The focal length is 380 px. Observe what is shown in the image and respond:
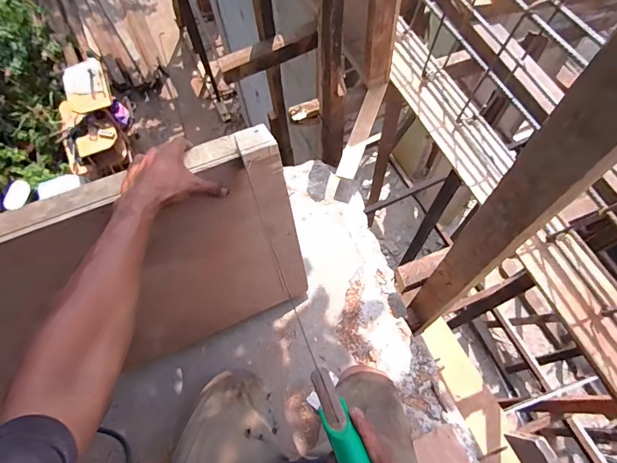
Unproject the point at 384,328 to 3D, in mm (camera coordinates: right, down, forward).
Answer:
(180, 230, 887)

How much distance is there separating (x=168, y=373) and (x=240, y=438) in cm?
30.0

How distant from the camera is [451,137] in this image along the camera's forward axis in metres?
0.991

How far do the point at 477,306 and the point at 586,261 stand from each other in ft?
4.520

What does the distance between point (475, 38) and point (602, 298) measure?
0.703m

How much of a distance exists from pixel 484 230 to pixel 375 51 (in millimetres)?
601

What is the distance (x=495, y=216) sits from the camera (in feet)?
1.743

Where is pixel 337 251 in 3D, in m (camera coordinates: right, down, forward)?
(0.073, 0.050, 0.948)

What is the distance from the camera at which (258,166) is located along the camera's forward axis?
0.595 meters

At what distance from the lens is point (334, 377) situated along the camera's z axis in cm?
82.3

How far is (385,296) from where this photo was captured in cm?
95.6

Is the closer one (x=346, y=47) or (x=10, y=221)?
(x=10, y=221)

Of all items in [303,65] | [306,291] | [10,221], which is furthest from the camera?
[303,65]

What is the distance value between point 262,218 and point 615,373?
77.5 centimetres

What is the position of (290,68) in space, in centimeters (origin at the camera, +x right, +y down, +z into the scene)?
(-8.6, -76.2, 175.2)

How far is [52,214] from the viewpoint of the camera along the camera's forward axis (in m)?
0.527

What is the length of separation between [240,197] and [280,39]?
80.2 centimetres

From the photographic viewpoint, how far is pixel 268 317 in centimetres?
86.7

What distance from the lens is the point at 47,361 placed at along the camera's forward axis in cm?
31.4

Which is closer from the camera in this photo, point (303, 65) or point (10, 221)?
point (10, 221)

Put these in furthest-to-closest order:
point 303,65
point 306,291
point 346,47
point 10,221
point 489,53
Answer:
point 303,65 → point 346,47 → point 489,53 → point 306,291 → point 10,221

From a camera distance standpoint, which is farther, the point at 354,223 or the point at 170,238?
the point at 354,223

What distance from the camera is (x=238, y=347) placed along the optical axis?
867mm
